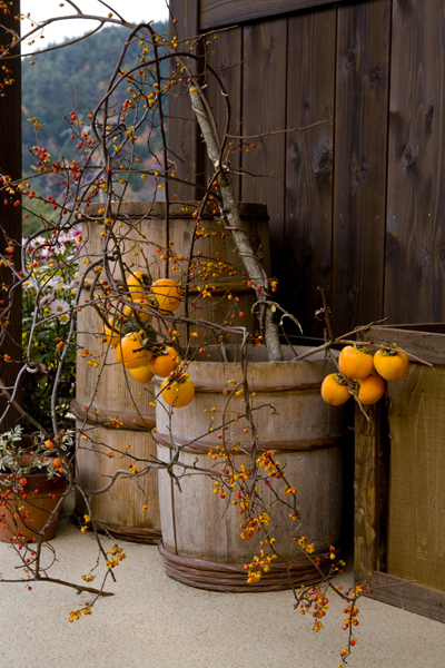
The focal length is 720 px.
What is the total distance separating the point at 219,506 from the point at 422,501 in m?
0.46

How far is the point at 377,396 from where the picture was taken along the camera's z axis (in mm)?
1514

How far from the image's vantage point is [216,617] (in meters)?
1.57

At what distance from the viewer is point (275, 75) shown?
7.78 ft

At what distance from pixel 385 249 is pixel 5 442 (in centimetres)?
119

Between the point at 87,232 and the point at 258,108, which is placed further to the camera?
the point at 258,108

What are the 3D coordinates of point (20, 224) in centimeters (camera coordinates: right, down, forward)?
(-67, -37, 239)

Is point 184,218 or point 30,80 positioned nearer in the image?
point 184,218

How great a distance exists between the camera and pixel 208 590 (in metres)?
1.71

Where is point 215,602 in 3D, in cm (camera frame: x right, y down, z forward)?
(-2, 62, 164)

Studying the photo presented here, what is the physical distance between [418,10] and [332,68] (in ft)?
1.04

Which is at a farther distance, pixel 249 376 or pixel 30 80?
pixel 30 80

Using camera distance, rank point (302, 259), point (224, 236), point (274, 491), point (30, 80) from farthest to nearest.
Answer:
point (30, 80) > point (302, 259) > point (224, 236) > point (274, 491)

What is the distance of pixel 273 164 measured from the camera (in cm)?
239

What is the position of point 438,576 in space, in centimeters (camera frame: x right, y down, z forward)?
(47, 53, 156)

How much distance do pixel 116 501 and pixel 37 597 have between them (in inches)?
16.0

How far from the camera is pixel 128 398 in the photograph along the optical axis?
1981 mm

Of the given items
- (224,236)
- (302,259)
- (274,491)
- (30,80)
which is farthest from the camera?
(30,80)

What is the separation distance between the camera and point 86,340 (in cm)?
205

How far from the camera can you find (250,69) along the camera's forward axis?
2.45 m

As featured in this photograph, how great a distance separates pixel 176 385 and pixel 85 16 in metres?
0.84

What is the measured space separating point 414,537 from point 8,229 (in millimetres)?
1582

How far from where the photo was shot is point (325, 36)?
220 centimetres
